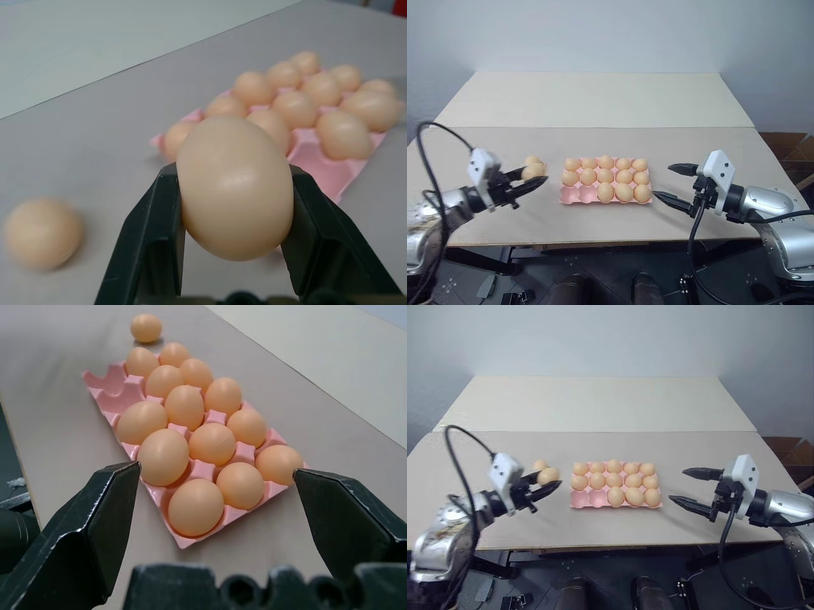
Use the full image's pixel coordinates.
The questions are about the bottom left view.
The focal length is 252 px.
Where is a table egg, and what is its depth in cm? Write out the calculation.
Pixel: (146, 327)
Endpoints: (130, 328), (162, 328)
Size in pixels = 162 - 130 = 32 px
Actual size ≈ 5.2 cm
Depth = focal length * actual size / size in pixels = 252 * 5.2 / 32 = 41.0 cm
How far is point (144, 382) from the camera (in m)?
0.281
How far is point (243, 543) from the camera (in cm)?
19.6
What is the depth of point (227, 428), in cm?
22.5
